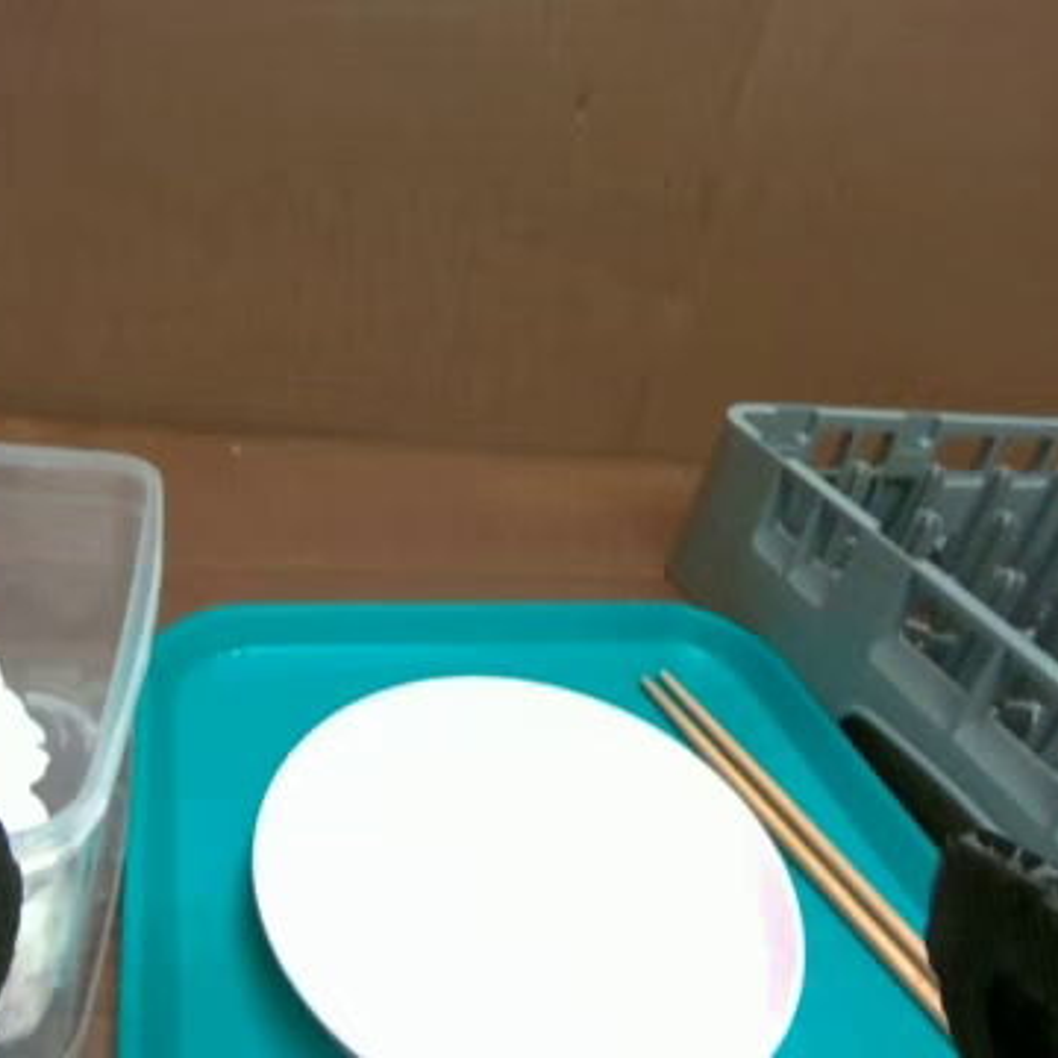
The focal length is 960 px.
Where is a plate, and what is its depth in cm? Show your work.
Location: (524, 894)
Edges: (254, 866), (783, 866)
Size in pixels = 783 − 254 = 529 px
True size ≈ 18.4 cm
Depth = focal length × true size / size in pixels = 960 × 18.4 / 529 = 33.4 cm
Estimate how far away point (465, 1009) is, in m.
0.291
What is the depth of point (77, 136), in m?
0.516
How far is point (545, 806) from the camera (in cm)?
37.0
